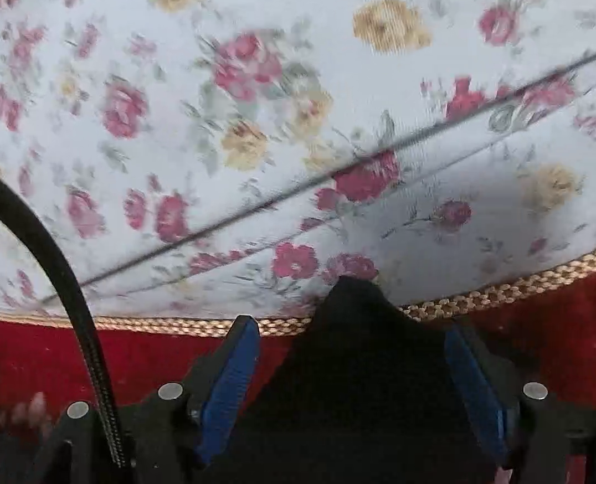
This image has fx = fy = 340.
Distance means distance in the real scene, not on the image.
Distance from pixel (x=82, y=392) to pixel (x=186, y=188)? No need to be exact. Answer: The direct distance between pixel (x=186, y=188) and pixel (x=82, y=392) works out to 16 centimetres.
Next: pixel (x=438, y=56) or pixel (x=368, y=361), which is closer to the camera? Answer: From the camera's viewpoint, the closer of pixel (x=438, y=56) and pixel (x=368, y=361) is pixel (x=438, y=56).
Compute the norm of the vector from pixel (x=184, y=204) to pixel (x=438, y=56). No need to be exact. Answer: Straight-line distance, pixel (x=184, y=204) to pixel (x=438, y=56): 12 centimetres.
Okay, pixel (x=73, y=375) versus pixel (x=184, y=204): which one's closer to the camera? Answer: Of pixel (x=73, y=375) and pixel (x=184, y=204), the one in front from the camera's view is pixel (x=184, y=204).
